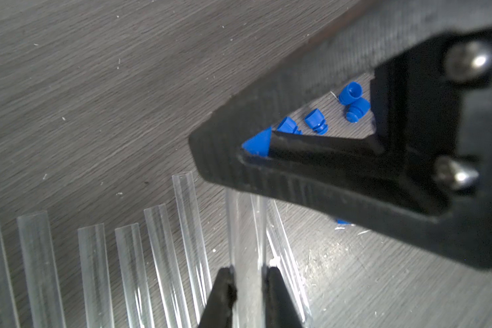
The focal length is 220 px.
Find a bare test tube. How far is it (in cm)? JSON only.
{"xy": [100, 321], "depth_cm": 15.4}
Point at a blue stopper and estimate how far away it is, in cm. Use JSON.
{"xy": [315, 121], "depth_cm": 19.5}
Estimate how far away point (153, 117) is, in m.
0.18
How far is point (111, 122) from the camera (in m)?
0.18
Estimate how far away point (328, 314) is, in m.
0.18
